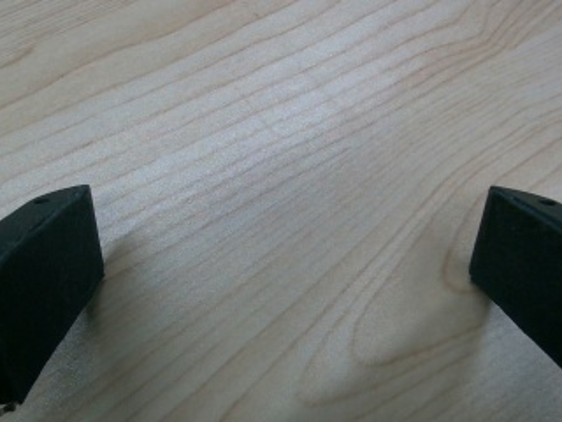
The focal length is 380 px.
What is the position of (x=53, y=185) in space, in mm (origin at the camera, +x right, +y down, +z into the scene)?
(-66, -7, 106)

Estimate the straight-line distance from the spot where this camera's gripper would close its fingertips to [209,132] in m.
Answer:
0.040

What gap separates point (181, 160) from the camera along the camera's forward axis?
113mm

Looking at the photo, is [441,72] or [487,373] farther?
[441,72]

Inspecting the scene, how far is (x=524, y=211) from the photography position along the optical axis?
7.6cm

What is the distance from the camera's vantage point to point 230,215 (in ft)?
0.352

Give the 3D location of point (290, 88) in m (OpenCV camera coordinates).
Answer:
(0.003, -0.041, 0.127)

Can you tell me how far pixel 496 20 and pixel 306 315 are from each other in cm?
13.3

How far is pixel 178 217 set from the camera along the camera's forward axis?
10.6 cm

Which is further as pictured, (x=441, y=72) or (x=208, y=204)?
(x=441, y=72)

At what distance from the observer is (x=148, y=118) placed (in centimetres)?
11.8

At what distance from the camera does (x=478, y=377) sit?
0.096 metres

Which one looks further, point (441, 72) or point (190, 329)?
point (441, 72)

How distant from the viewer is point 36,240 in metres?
0.062

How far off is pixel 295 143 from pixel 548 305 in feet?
0.245

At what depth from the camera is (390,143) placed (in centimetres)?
12.1

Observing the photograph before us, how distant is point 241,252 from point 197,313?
2.0 cm

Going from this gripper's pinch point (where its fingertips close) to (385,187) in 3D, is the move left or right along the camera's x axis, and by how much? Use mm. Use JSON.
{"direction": "right", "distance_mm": 28}

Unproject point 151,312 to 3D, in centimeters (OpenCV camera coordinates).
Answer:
(-3.3, 2.6, 9.5)

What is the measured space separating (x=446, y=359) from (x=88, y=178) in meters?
0.109

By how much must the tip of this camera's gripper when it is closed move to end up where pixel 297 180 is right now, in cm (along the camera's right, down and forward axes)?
(0.1, -1.6, 0.1)

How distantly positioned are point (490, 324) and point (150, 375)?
0.087 m

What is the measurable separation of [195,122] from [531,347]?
0.366 ft

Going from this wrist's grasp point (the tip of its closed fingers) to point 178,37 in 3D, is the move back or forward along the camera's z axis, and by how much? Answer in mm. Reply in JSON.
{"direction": "forward", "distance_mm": 19}

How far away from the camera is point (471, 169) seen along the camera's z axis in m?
0.120
